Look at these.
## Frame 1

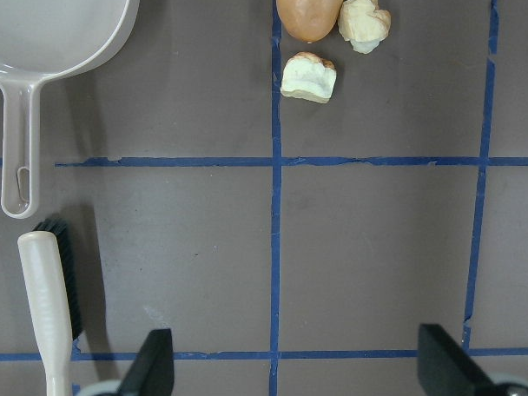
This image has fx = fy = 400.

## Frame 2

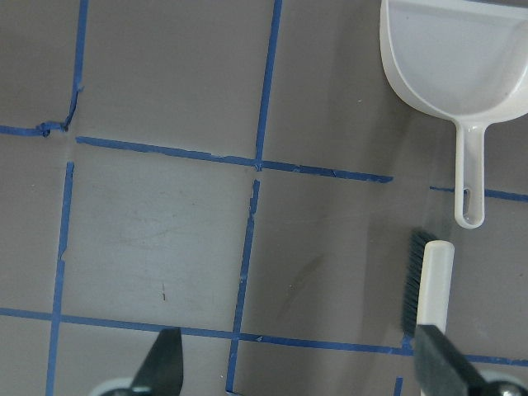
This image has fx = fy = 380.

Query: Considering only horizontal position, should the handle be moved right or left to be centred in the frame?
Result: Left
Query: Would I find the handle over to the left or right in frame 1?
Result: Left
